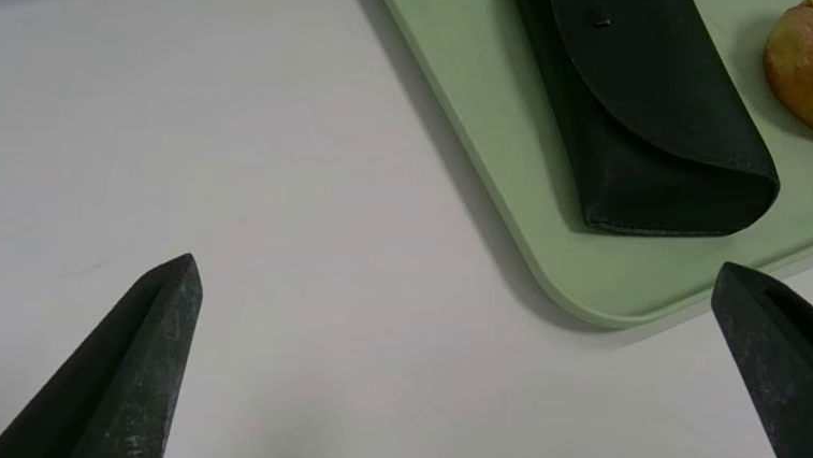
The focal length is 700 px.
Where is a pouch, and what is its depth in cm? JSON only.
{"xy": [639, 83], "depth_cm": 26.4}
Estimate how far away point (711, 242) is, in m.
0.281
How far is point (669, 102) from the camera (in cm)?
26.1
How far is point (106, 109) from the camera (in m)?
0.266
